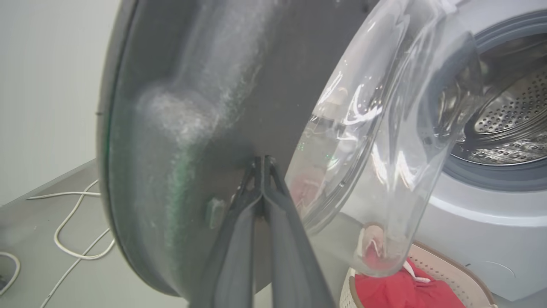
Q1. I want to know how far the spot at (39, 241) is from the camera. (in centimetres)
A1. Its depth is about 59.1 cm.

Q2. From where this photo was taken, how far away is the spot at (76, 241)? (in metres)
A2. That's 0.593 m.

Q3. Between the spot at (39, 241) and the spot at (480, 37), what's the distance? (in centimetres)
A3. Approximately 118.3 cm.

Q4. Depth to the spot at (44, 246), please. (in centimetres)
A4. Looks like 57.9 cm.

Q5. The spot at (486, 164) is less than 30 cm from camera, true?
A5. No

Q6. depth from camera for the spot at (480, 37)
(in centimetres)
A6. It's about 33.6 cm away.

